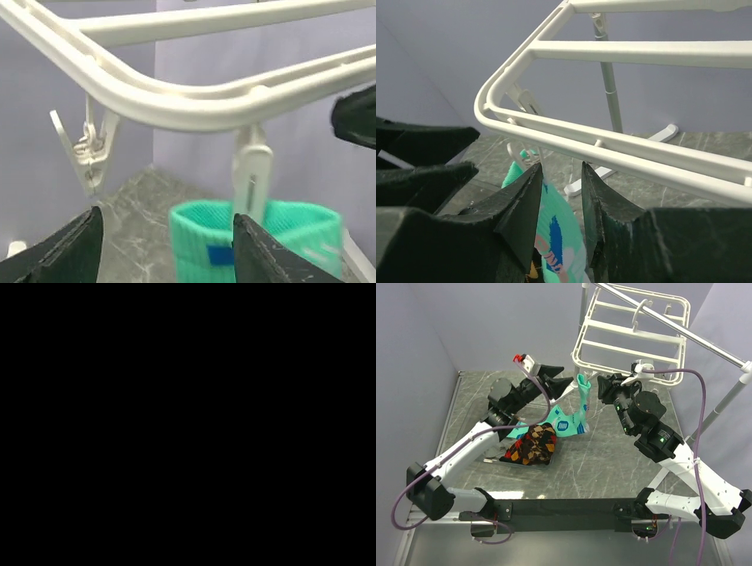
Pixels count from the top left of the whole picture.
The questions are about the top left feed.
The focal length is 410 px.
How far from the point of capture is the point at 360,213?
741 mm

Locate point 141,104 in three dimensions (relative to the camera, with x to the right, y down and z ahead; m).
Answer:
(-0.017, -0.013, 0.150)

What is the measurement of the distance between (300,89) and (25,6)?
15.2 cm

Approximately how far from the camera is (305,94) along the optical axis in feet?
0.563

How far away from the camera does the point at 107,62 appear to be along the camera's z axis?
0.172 meters

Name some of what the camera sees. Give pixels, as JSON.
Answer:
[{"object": "white plastic frame hanger", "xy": [164, 108]}]

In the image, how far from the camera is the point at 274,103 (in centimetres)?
16.0

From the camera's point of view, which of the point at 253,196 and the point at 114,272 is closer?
the point at 253,196

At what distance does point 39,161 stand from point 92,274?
1.925ft

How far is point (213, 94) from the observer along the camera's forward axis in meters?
0.153

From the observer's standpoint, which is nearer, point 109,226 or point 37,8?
point 37,8

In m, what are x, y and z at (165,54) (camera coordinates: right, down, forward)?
(-0.045, -0.175, 0.844)

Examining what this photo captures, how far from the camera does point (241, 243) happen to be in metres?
0.128

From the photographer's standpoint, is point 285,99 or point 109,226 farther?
point 109,226

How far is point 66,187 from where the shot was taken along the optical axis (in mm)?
750

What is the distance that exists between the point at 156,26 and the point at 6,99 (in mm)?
441

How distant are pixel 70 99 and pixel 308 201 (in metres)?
0.484

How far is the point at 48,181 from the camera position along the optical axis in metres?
0.705
